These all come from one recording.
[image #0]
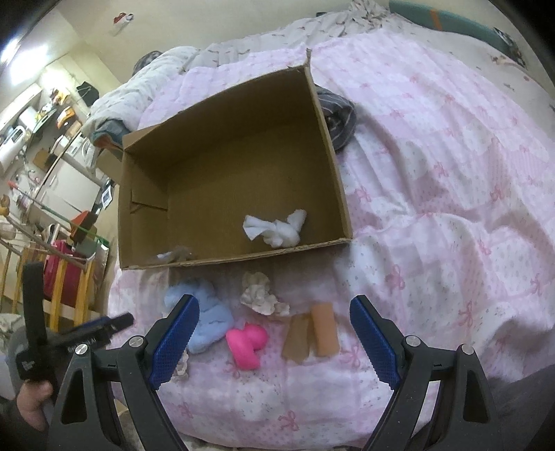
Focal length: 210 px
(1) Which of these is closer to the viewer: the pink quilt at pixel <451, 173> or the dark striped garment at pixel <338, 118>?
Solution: pink quilt
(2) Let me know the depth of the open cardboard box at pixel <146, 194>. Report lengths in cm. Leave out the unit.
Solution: 29.1
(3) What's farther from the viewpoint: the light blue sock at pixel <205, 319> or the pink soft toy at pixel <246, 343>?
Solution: light blue sock
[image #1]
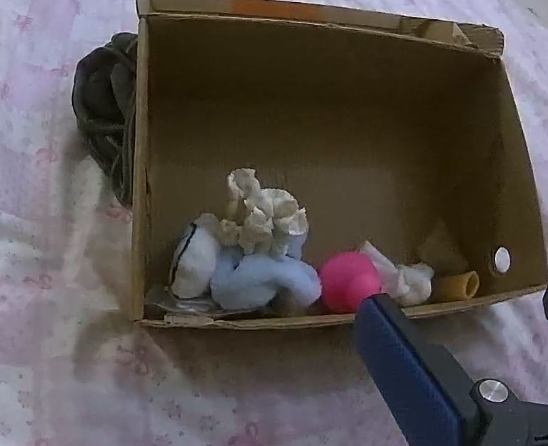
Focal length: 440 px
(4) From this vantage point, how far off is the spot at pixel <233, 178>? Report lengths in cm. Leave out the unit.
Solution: 26.4
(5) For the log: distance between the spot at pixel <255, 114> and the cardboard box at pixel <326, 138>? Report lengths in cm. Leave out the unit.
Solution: 6.4
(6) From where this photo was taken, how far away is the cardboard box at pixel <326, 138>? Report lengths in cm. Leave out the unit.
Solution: 36.7
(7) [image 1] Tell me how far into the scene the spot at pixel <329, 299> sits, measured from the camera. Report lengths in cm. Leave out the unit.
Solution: 31.0
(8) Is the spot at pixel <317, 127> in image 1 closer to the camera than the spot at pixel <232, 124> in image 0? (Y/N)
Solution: N
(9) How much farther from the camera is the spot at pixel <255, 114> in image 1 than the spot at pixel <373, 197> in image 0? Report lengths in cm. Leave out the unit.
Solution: 10.9
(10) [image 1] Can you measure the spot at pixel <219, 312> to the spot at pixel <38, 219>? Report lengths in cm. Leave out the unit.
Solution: 16.5
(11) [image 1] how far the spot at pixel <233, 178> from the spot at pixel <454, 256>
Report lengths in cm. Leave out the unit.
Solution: 22.1
